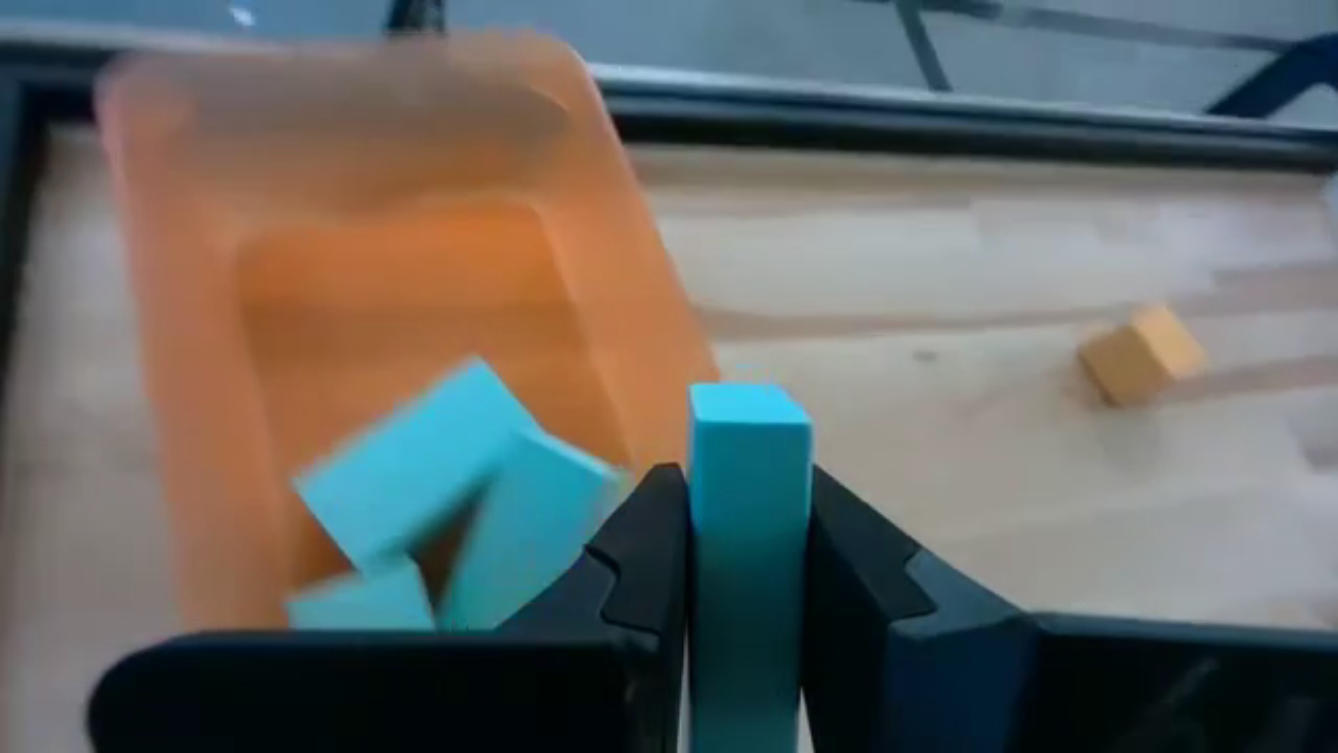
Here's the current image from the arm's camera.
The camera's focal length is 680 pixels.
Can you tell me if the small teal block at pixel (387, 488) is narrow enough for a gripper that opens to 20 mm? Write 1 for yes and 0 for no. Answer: 0
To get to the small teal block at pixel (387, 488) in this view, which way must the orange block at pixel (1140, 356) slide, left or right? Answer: Left
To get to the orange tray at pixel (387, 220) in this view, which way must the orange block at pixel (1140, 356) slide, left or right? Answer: Left
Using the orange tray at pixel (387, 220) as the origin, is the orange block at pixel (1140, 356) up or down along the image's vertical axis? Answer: Down
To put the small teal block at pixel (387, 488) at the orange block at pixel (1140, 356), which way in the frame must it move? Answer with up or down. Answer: Up
